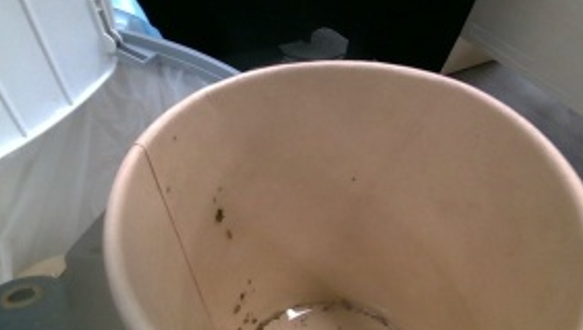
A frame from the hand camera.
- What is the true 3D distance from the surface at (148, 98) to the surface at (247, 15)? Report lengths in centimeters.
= 128.7
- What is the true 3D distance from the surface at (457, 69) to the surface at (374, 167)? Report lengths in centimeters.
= 196.3
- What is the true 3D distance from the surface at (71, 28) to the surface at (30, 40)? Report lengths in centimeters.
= 2.6
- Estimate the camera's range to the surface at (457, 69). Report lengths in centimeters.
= 191.6
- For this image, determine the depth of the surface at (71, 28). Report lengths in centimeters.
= 25.8
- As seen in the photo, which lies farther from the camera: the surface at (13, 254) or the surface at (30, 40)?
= surface at (13, 254)
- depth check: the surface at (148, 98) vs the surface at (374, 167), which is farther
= surface at (148, 98)
